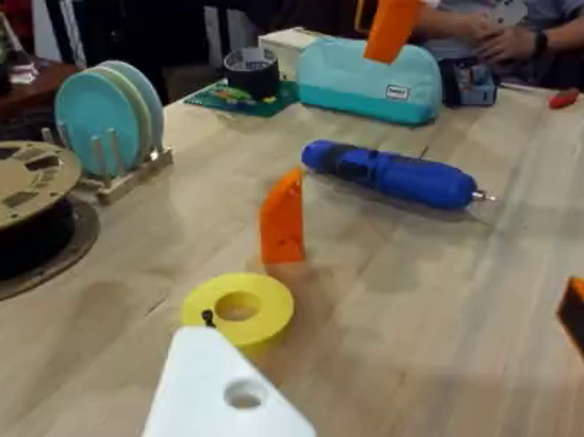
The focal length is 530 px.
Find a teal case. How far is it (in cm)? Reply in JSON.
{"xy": [370, 75], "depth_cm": 76.8}
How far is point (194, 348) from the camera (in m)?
0.146
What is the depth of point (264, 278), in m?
0.447
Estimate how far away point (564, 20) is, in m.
1.403
